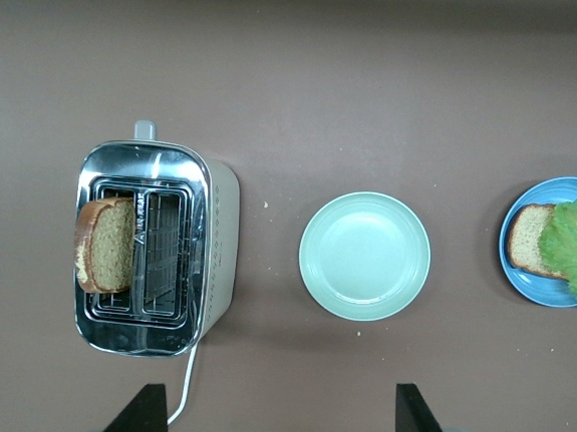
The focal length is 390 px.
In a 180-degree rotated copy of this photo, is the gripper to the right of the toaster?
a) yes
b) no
b
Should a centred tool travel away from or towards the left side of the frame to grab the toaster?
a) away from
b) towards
b
